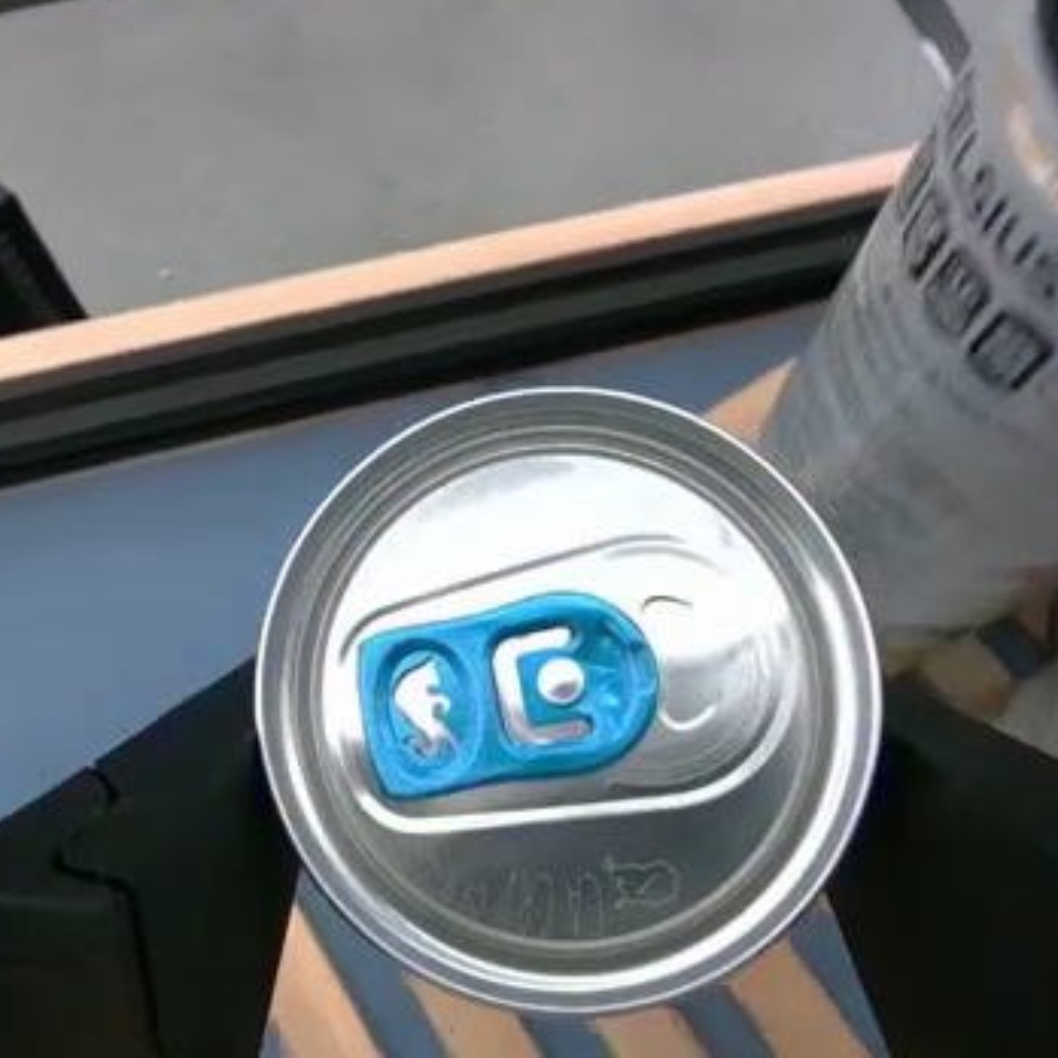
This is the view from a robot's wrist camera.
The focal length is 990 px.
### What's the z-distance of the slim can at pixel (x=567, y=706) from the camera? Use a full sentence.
Along the camera's viewing axis, the slim can at pixel (x=567, y=706) is 0.086 m out.

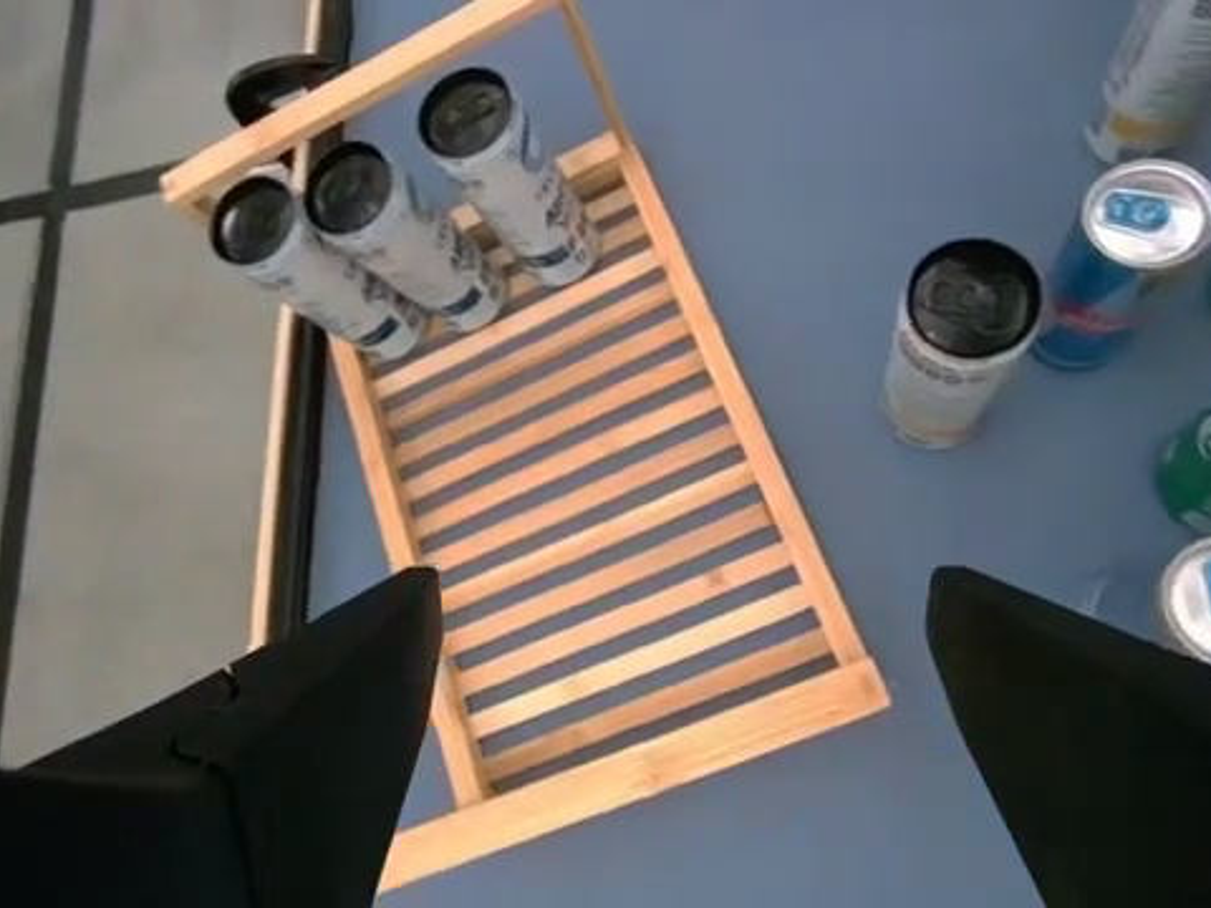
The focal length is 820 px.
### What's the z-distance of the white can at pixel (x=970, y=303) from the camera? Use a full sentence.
Along the camera's viewing axis, the white can at pixel (x=970, y=303) is 0.345 m out.

